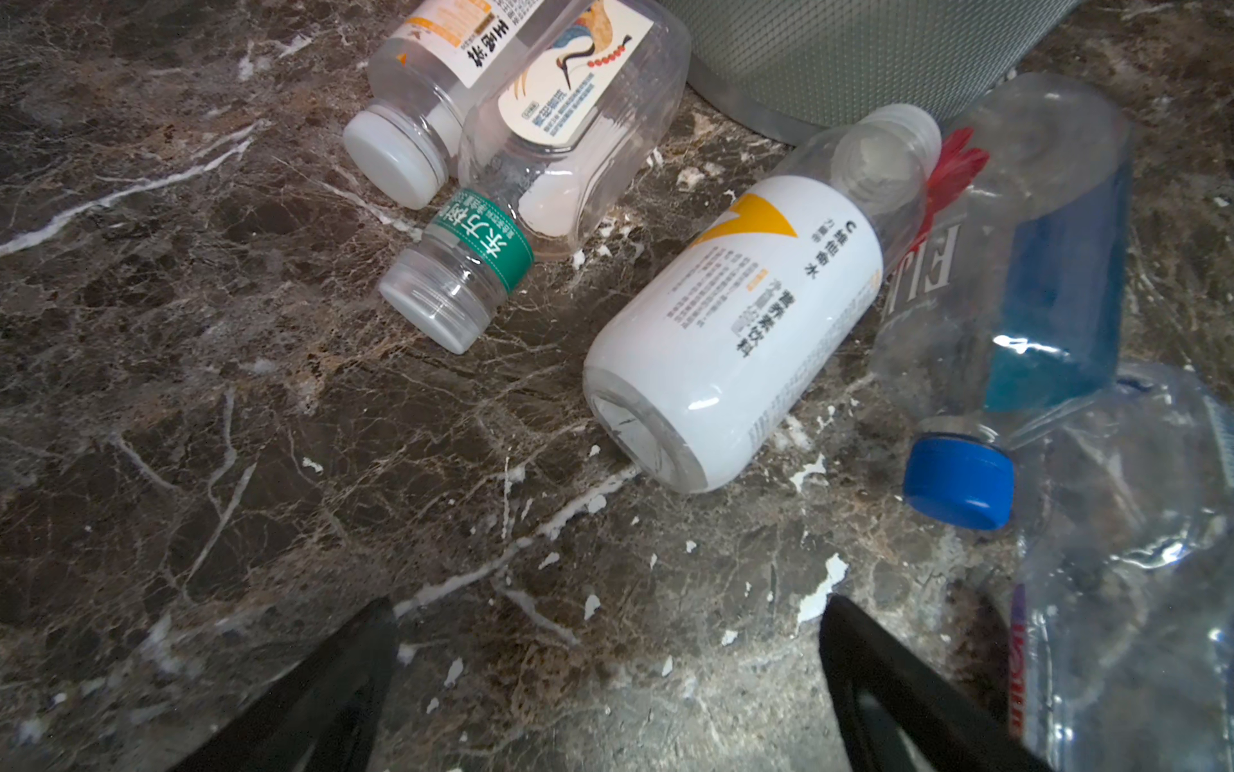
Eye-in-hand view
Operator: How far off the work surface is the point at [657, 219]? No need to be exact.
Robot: 0 centimetres
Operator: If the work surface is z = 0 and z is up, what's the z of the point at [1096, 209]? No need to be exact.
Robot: 6 centimetres
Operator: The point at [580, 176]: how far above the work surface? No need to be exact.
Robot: 5 centimetres
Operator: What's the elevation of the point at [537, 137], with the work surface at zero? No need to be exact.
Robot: 6 centimetres
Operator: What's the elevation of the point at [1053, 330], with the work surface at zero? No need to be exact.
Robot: 6 centimetres
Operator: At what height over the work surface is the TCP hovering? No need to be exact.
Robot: 8 centimetres
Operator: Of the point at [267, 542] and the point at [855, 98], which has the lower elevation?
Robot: The point at [267, 542]
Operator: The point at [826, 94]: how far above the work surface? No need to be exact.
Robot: 3 centimetres
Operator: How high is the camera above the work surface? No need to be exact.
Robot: 19 centimetres
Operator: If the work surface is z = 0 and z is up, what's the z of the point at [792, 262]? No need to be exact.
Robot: 7 centimetres
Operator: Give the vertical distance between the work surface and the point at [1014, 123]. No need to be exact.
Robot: 5 centimetres
